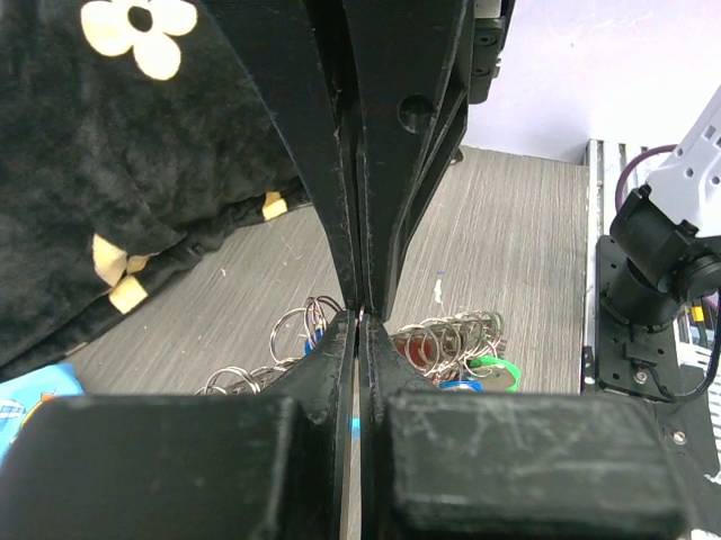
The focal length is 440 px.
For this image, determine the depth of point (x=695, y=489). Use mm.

344 millimetres

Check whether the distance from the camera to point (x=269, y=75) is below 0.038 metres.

No

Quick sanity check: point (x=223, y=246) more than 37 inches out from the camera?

No

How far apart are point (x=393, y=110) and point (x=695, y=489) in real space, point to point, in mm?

413 millimetres

